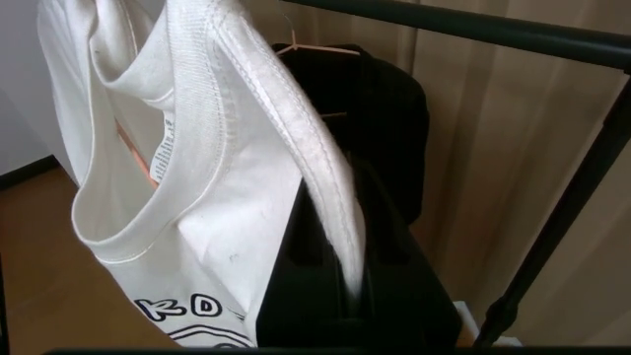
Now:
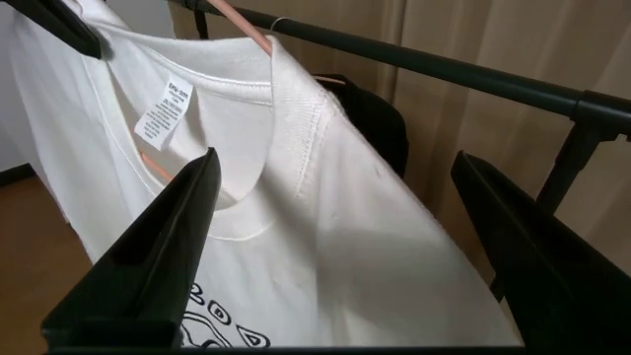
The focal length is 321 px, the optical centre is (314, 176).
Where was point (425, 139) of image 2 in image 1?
[446, 113]
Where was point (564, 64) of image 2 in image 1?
[608, 21]
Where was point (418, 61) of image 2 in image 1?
[440, 17]
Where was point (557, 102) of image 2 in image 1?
[609, 53]
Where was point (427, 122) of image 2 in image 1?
[448, 94]
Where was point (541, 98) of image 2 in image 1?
[589, 50]
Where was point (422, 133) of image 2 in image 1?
[443, 106]
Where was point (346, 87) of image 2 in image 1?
[361, 57]
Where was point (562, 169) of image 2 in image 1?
[610, 134]
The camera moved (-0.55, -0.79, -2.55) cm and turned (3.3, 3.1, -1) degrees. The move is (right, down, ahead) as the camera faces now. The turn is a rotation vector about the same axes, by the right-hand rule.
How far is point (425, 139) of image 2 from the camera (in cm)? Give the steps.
Same point in image 1: (446, 113)
Lens distortion: small
With the camera's turn undone = (446, 113) rotated by (-3.3, -3.1, 1) degrees = (426, 135)
Parallax in y = 135 - 139 = -4 px, too small to triangulate
Depth by eye ≈ 83.7 cm
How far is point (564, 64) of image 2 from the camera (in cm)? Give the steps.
Same point in image 1: (608, 21)
Lens distortion: small
With the camera's turn undone = (608, 21) rotated by (-3.3, -3.1, 1) degrees = (573, 54)
Parallax in y = 54 - 64 = -10 px
Pixels from centre = 54 - 176 = -122 px
Depth = (focal length * move down - pixels from centre * move ahead) / parallax = (321 * (-0.79) - (-122) * (-2.55)) / (-10) = (-253.59 - 311.1) / (-10) = -564.69 / (-10) = 56.5 cm
